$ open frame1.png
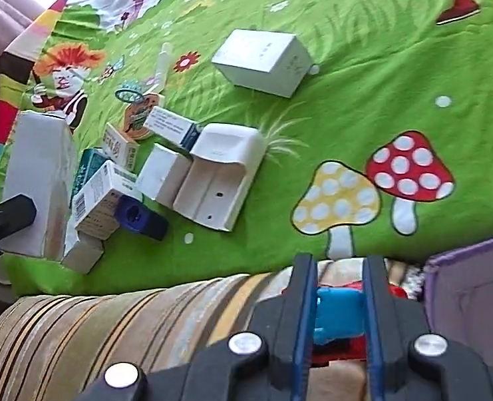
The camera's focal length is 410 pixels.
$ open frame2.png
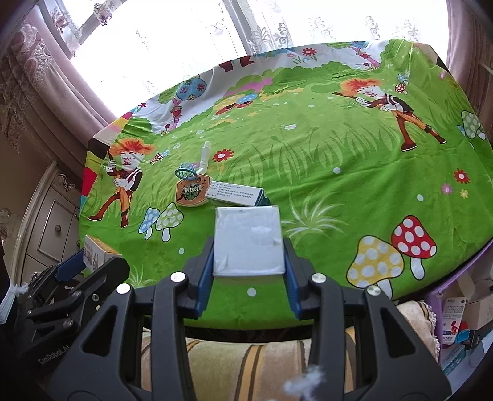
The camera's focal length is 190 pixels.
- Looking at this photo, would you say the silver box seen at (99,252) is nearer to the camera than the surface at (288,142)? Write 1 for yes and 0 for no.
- 1
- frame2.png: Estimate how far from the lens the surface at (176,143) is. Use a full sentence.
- Looking through the camera, the surface at (176,143) is about 42.1 cm away.
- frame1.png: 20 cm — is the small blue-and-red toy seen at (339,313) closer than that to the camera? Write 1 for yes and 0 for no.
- 1
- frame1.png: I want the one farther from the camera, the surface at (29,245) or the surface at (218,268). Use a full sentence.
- Of the pair the surface at (29,245) and the surface at (218,268), the one farther out is the surface at (218,268).
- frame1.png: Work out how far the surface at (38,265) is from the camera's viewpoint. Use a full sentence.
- The surface at (38,265) lies at roughly 48.0 cm from the camera.
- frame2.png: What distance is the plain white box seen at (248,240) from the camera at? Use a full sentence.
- In camera coordinates, the plain white box seen at (248,240) has a depth of 10.5 cm.
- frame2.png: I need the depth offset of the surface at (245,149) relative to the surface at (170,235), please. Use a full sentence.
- The distance from the camera to the surface at (245,149) minus the distance to the surface at (170,235) comes out to 5.5 cm.
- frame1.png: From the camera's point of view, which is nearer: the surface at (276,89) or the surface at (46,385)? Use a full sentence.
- When the surface at (276,89) and the surface at (46,385) are compared by distance to the camera, the closer is the surface at (46,385).
